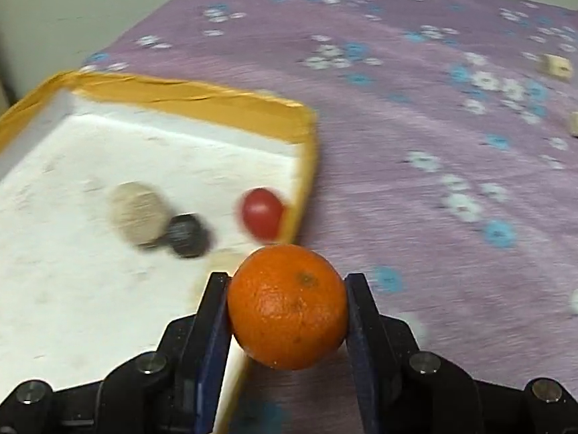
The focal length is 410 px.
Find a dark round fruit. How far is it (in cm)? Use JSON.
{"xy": [187, 235], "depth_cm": 21.0}
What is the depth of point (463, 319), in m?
0.188
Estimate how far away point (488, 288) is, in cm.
20.2
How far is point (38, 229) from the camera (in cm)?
22.3
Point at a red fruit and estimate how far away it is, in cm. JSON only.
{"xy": [260, 212], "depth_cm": 21.5}
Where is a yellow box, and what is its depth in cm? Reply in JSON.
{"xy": [185, 91], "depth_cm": 28.3}
